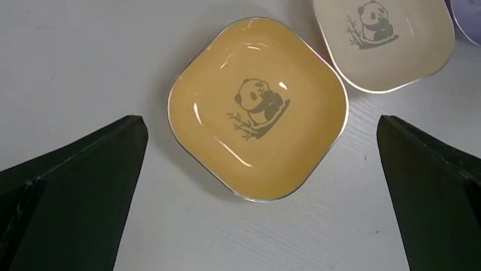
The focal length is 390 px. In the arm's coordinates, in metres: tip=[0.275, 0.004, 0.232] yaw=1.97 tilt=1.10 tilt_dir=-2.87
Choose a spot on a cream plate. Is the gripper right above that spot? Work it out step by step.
Cream plate: at (385, 22)
Where the gripper would land: (212, 144)
Gap right in the image ~ 0.177 m
Gap up in the image ~ 0.128 m
Image right, in the arm's axes = (cos(yaw), sin(yaw)) = (cos(1.97), sin(1.97)) = (-0.389, 0.921)
Image up, in the arm's axes = (-sin(yaw), cos(yaw)) = (-0.921, -0.389)
Move = gap right * image right + gap up * image up = 0.177 * (-0.389, 0.921) + 0.128 * (-0.921, -0.389) = (-0.187, 0.113) m
New position = tip + move = (0.275, 0.004) + (-0.187, 0.113) = (0.088, 0.117) m
Distance to move = sqrt((-0.187)**2 + 0.113**2) = 0.218 m
Lined up (within 0.02 m)? 0.218 >= 0.02, so no
